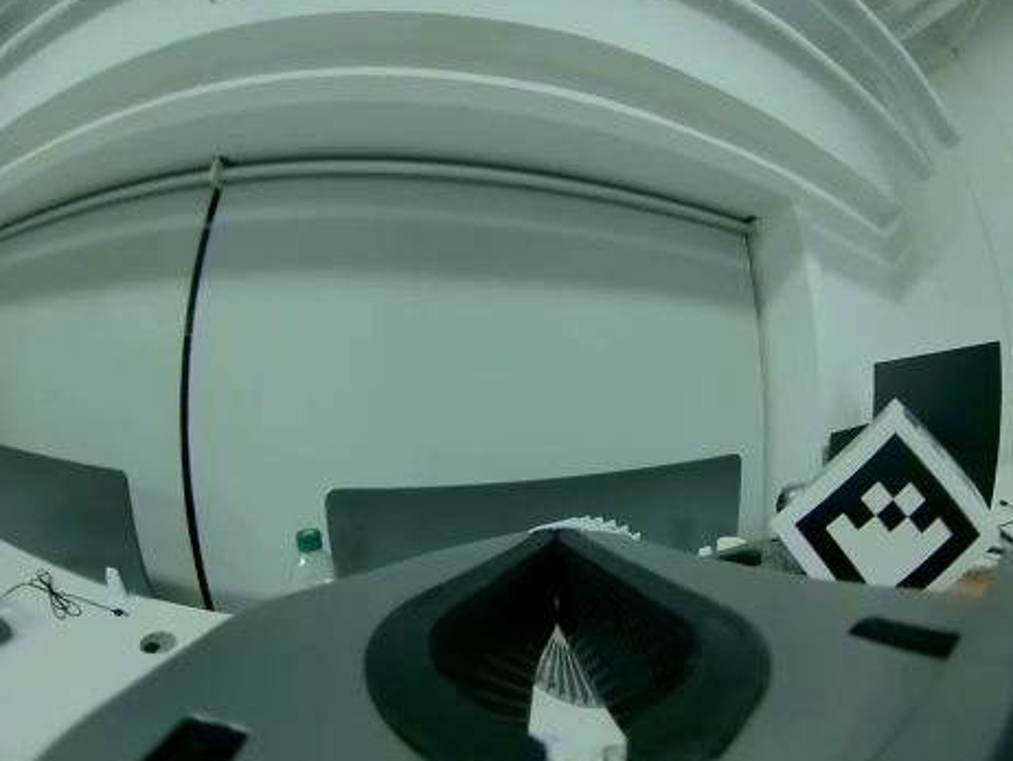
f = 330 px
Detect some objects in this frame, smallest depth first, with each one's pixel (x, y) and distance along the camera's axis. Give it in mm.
white bottle: [312, 569], 327 mm
gray desk divider: [687, 505], 615 mm

